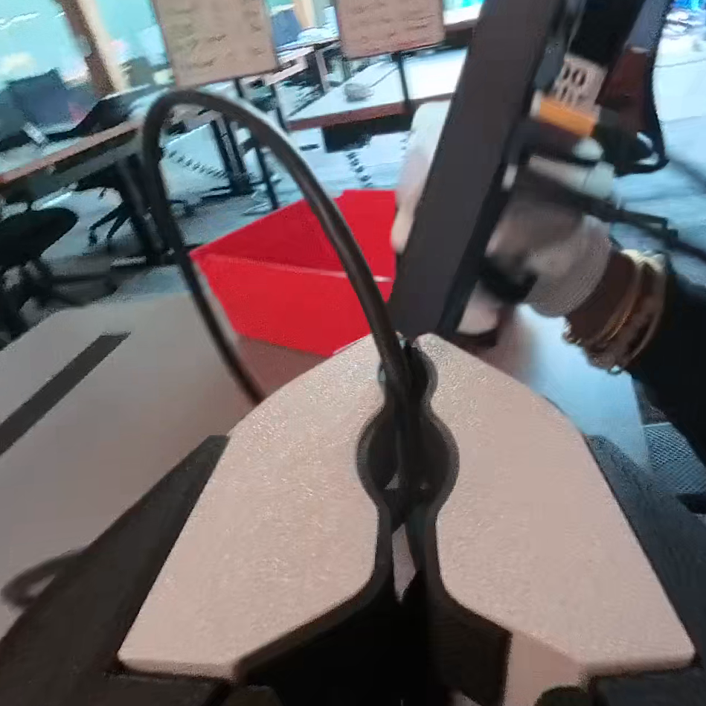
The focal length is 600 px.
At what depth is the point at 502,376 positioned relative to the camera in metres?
0.11

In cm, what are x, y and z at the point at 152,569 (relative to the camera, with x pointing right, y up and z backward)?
(-2.4, -2.7, -7.5)

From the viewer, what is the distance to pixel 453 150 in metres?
0.19

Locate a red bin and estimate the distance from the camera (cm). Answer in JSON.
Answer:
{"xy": [294, 280], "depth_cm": 55.5}

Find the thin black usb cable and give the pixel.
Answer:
(327, 209)

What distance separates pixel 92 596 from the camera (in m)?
0.07

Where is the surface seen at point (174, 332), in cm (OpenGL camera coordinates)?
(-20.8, 2.1, -75.7)

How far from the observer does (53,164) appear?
8.345ft

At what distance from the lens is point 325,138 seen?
6.300 ft

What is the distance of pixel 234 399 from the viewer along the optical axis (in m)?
0.58

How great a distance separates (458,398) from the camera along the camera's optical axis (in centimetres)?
10.2

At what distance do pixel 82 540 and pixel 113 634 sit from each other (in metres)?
0.43

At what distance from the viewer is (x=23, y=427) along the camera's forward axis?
2.065ft
